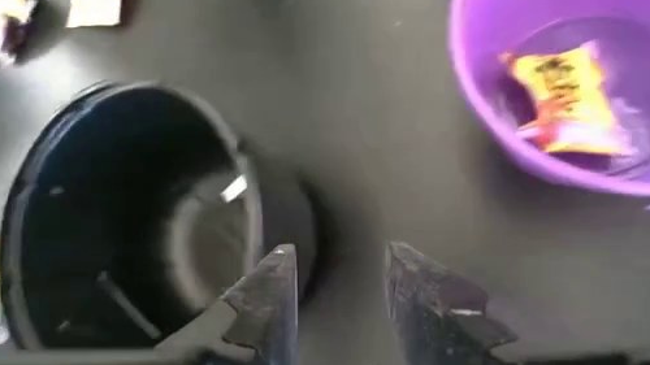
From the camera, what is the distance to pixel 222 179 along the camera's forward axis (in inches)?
13.47

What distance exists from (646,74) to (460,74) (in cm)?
15.5

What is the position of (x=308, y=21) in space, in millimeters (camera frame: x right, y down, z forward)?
(-14, -132, 350)

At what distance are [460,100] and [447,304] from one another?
0.252 m

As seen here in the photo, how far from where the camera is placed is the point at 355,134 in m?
0.322

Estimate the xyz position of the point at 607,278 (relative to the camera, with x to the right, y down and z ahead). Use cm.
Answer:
(16.7, 5.7, 25.8)

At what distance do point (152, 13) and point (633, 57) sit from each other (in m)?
0.392

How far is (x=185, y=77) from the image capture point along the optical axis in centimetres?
38.2

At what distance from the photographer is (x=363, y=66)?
0.329 m

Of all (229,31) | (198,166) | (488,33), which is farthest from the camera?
(229,31)

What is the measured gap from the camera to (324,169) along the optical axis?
1.069 ft

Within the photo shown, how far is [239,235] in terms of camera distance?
0.334m

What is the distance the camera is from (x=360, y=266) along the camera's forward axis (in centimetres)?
30.5

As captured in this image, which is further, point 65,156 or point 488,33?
point 65,156

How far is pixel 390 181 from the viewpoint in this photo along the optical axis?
0.308 meters

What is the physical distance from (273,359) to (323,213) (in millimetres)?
249

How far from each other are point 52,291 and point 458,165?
27.9 centimetres

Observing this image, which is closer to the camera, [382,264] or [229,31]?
[382,264]

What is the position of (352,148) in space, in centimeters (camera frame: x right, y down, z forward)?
(2.0, -2.5, 32.1)

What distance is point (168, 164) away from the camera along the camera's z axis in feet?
1.060

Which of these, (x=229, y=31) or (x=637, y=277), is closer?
(x=637, y=277)

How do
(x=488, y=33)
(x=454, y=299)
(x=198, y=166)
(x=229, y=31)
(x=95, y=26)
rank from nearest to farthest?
(x=454, y=299) → (x=488, y=33) → (x=198, y=166) → (x=229, y=31) → (x=95, y=26)

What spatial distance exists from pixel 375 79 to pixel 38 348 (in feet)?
0.923
